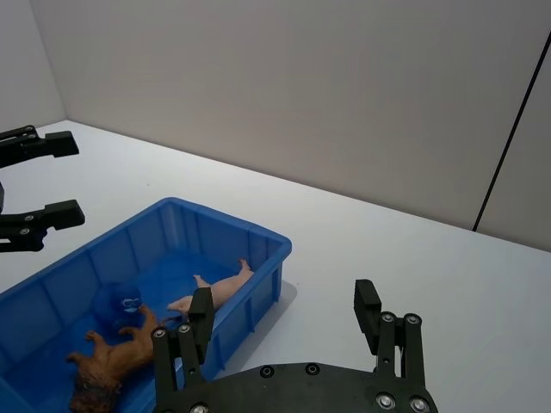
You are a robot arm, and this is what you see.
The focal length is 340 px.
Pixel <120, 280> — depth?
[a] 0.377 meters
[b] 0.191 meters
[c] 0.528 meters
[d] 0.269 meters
a
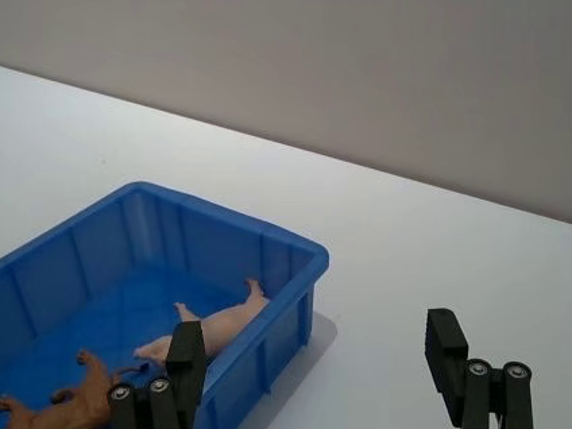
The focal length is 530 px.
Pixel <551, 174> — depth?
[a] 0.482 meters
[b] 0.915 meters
a
